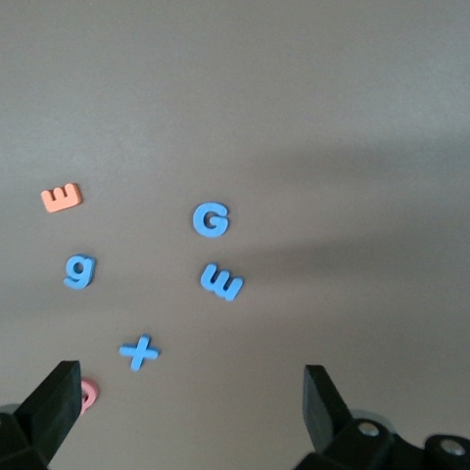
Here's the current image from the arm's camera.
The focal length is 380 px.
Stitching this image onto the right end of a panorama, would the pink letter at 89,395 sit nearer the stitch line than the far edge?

yes

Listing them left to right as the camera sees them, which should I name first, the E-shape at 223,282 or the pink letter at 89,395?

the pink letter

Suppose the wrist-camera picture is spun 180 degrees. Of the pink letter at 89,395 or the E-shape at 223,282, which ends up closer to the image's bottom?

the E-shape

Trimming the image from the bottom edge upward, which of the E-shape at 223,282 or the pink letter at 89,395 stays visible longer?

the E-shape

